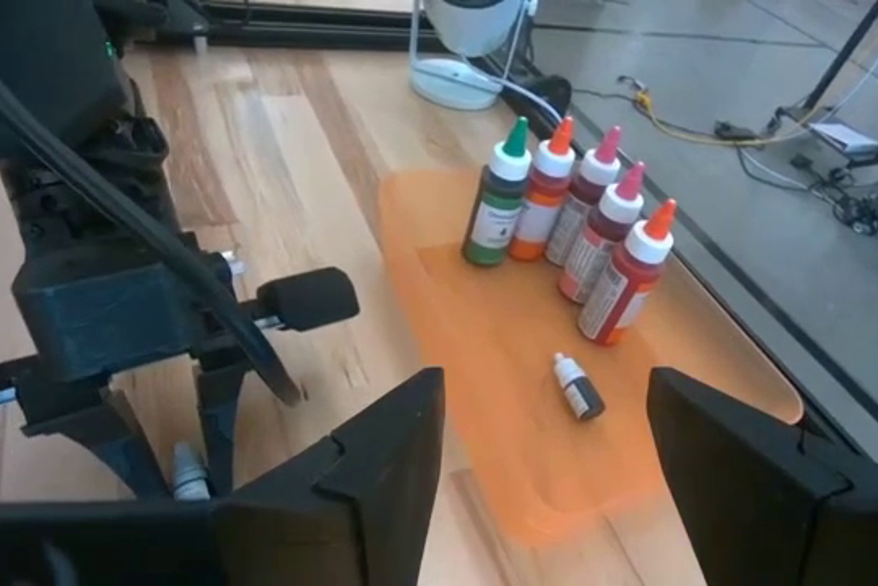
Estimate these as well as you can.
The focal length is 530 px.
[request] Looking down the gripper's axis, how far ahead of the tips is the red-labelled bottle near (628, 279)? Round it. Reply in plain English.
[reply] About 23 cm.
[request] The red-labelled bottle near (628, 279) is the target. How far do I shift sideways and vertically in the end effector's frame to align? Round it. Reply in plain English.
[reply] It's 7 cm right and 5 cm down in the gripper's frame.
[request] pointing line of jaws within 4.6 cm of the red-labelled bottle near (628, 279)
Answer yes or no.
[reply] No
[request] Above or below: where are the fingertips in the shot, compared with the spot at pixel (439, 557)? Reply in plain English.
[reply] In the shot, the fingertips are above the spot at pixel (439, 557).
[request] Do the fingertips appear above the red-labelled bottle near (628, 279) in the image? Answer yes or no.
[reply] No.
